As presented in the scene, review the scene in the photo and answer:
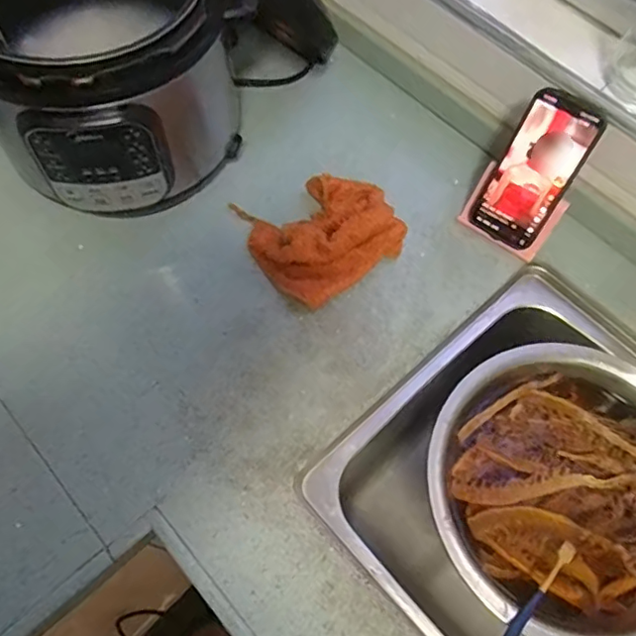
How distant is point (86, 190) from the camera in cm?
56.7

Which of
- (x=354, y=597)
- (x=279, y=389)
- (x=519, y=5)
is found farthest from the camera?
(x=519, y=5)

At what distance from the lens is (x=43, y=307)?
626 millimetres

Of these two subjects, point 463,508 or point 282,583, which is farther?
point 463,508

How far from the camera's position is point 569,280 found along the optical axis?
660mm

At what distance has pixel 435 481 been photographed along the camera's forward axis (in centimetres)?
58.1

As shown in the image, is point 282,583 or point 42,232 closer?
point 282,583

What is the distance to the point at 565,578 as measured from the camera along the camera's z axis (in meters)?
0.58

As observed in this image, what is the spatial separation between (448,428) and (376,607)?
19.3 cm

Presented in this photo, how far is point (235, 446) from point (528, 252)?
394 mm

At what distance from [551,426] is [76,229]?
0.58m

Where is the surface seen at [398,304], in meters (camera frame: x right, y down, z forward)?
(0.089, -0.015, 0.632)

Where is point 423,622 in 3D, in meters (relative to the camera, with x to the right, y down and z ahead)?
(0.095, 0.274, 0.516)

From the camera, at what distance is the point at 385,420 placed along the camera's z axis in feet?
1.97

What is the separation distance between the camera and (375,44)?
778 mm

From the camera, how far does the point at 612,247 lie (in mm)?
671

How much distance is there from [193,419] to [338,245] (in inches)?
9.22

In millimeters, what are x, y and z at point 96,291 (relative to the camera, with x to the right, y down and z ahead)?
(-246, -29, 636)

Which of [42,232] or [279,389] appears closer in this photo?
[279,389]

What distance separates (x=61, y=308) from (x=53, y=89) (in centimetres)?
23.9

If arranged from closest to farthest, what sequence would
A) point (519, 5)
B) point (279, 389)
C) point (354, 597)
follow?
point (354, 597) → point (279, 389) → point (519, 5)

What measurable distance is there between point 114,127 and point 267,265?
0.688 feet

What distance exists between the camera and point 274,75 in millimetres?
761
